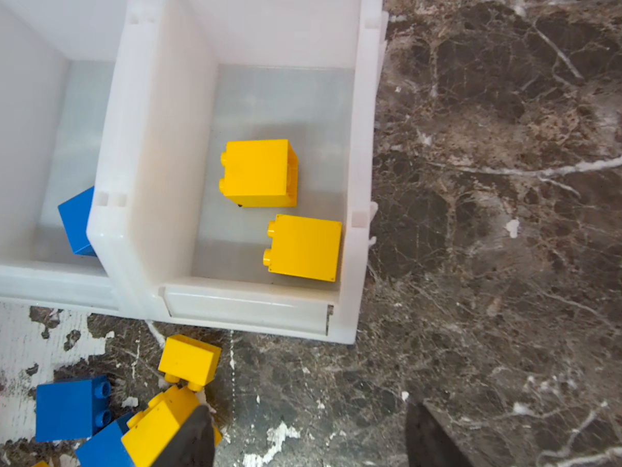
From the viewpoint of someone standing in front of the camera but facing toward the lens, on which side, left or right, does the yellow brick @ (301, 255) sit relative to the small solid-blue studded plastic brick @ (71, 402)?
Left.
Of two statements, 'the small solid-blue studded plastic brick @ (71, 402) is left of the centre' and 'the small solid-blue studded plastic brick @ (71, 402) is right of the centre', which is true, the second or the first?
The first.
